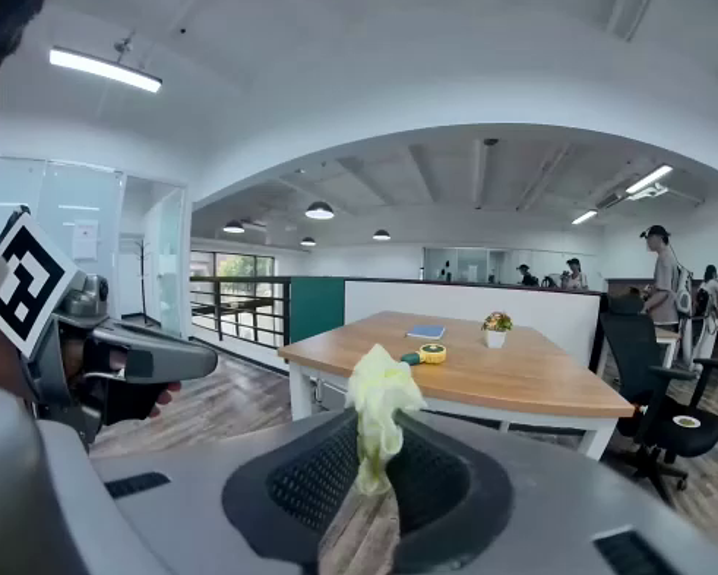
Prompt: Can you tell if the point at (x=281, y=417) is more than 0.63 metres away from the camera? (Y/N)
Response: Y

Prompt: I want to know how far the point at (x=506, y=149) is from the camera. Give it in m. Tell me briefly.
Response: The point at (x=506, y=149) has a depth from the camera of 3.091 metres.

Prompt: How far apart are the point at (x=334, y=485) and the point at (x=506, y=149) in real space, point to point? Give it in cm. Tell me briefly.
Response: The distance of the point at (x=334, y=485) from the point at (x=506, y=149) is about 469.2 centimetres.

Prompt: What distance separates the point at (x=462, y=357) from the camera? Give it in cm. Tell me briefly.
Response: In this image, the depth of the point at (x=462, y=357) is roughly 68.4 centimetres.

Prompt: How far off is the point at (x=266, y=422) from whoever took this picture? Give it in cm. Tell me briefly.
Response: Relative to the camera, the point at (x=266, y=422) sits at a depth of 148.0 centimetres.

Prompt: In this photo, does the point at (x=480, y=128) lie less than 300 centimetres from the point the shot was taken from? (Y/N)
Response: Y

